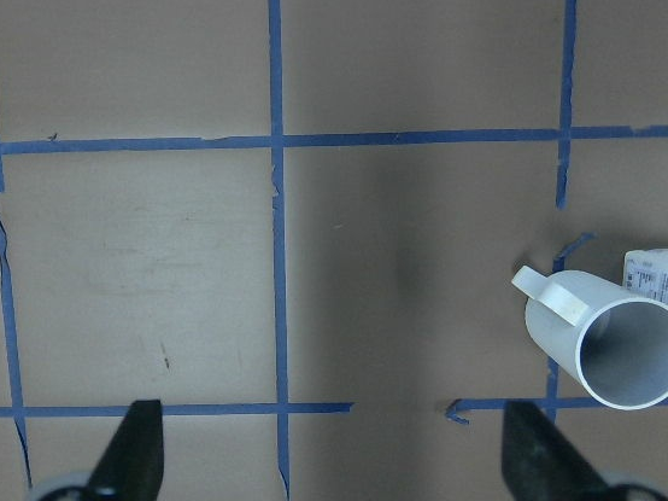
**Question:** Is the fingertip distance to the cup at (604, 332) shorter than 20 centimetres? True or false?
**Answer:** False.

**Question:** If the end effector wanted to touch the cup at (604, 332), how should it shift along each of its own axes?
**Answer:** Right: 26.2 centimetres; down: 7.9 centimetres; forward: 31.1 centimetres.

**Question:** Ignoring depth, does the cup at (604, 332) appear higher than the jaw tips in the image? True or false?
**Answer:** True.

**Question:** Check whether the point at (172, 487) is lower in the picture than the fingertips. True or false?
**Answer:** True.

